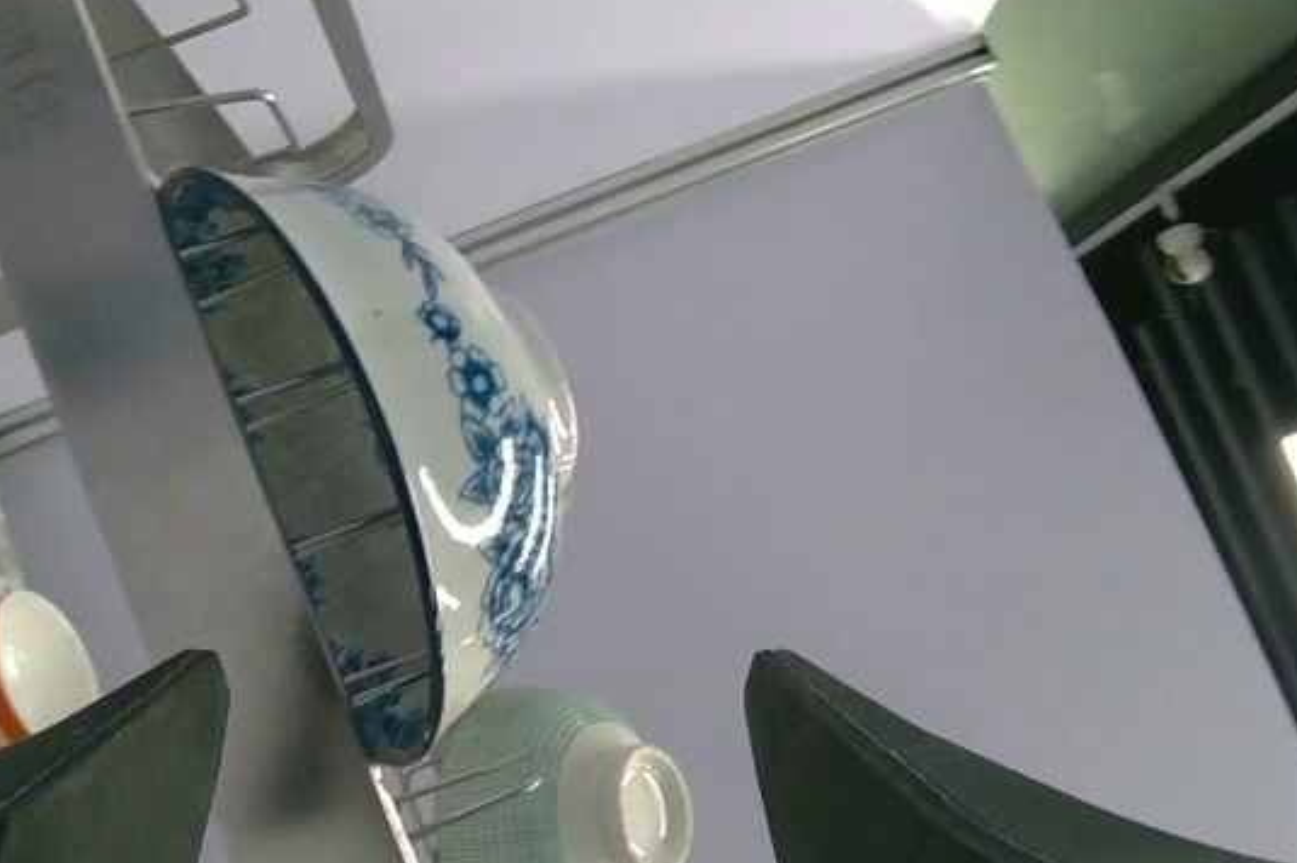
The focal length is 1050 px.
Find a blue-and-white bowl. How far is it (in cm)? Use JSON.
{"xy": [432, 435], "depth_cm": 15.6}
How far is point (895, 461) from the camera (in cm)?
87.4
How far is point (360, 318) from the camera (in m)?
0.155
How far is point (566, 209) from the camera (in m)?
0.903
